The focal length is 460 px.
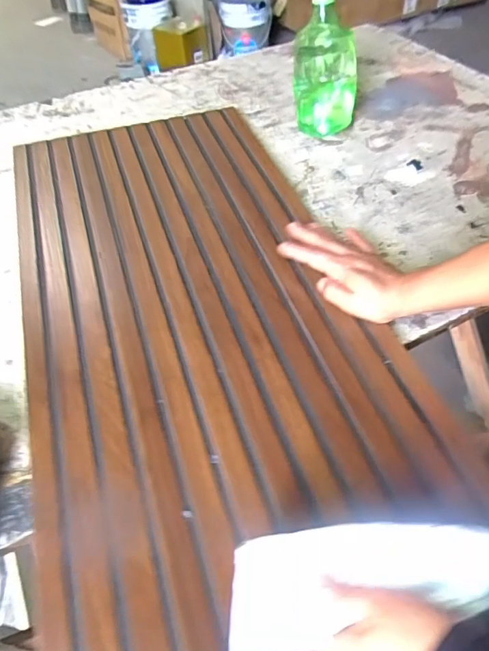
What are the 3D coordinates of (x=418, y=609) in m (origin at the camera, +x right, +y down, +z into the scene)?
(0.117, 0.192, 0.294)

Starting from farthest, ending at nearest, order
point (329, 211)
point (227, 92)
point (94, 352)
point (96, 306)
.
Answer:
point (227, 92)
point (329, 211)
point (96, 306)
point (94, 352)

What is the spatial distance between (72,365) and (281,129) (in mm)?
552

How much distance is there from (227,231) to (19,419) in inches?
13.01

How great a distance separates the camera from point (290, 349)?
1.545 feet

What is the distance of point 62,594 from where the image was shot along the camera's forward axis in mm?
328

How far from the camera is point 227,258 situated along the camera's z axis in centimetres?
56.5

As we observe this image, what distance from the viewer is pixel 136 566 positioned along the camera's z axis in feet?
1.111

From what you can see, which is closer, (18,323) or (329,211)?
(18,323)

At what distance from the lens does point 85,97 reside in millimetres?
880

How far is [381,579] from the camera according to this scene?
31.8 cm

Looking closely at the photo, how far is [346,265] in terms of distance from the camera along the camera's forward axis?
1.611 feet

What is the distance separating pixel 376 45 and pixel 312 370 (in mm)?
880

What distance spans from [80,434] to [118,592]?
139 mm

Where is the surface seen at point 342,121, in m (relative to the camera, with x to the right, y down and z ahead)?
(0.162, -0.334, 0.772)

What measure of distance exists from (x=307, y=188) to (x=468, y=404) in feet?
3.374

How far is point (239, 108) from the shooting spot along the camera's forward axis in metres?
0.839

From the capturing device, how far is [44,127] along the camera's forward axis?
0.817 m

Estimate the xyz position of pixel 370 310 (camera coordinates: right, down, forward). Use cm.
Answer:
(12.9, -1.4, 46.7)

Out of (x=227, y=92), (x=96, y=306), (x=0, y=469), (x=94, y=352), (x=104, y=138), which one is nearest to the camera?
(x=0, y=469)

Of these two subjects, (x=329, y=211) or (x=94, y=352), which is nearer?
(x=94, y=352)

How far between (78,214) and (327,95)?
42.8 cm

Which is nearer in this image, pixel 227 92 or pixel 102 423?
pixel 102 423
